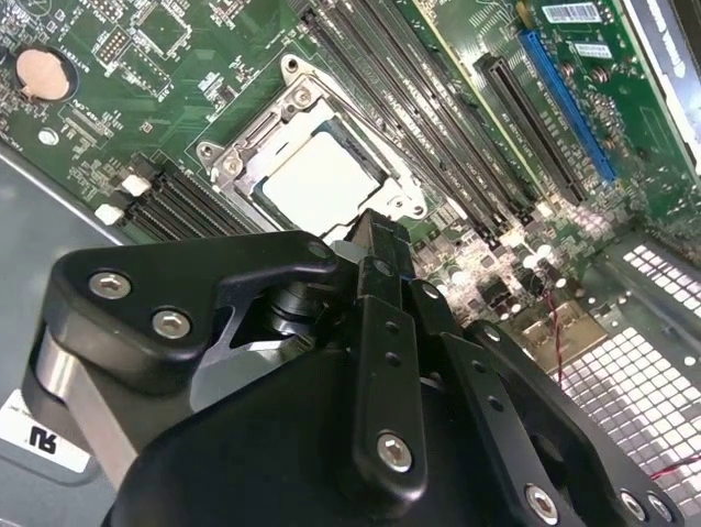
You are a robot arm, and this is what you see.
Prompt: Straight-line distance, the spot at pixel (552, 106) to the spot at pixel (57, 410) in centimetres?
Response: I'd say 23 centimetres.

Prompt: Straight-line distance, the spot at pixel (667, 44) to the spot at pixel (491, 482) in centimetres?
Response: I'd say 14 centimetres.

Prompt: Straight-line distance, the spot at pixel (71, 326) to the spot at pixel (351, 263) in centimetres?
Response: I'd say 8 centimetres.

Prompt: depth of the spot at pixel (71, 326)
[centimetres]
Response: I'd estimate 7 centimetres.

Prompt: At what distance from the camera does the spot at pixel (260, 370) appear in centimetres?
Response: It's about 25 centimetres away.

Prompt: What depth does the camera see the spot at pixel (552, 106) at in centimetres?
Response: 21 centimetres or so.

Prompt: Verify: the spot at pixel (351, 263) has smaller depth from the camera than the spot at pixel (491, 482).
Response: no

Prompt: What's the distance to the spot at pixel (57, 410) from the camera position in centimetres?
Response: Depth: 8 centimetres.

